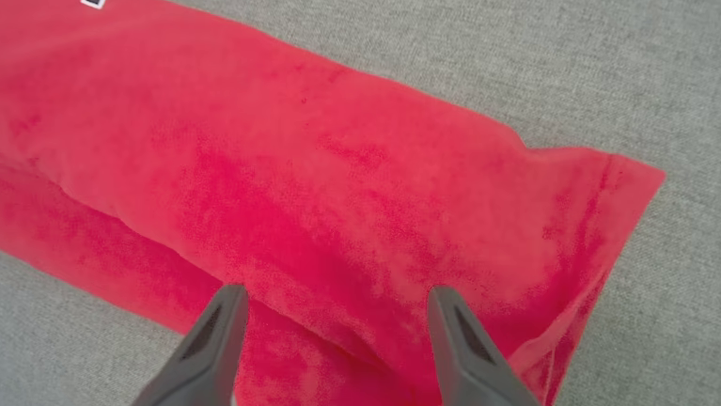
Query: What depth does the camera see the surface at (481, 362) at?
Result: 85 millimeters or so.
Query: Which one is deeper in the image, the surface at (566, 319) or the surface at (344, 47)?
Result: It's the surface at (344, 47).
Query: What's farther from the viewpoint: the surface at (304, 295) or the surface at (624, 49)?
Result: Probably the surface at (624, 49).
Query: Depth reading at the surface at (592, 373)?
Result: About 155 millimeters from the camera.
Query: Say the depth of the surface at (338, 66).
Result: Depth: 168 millimeters.
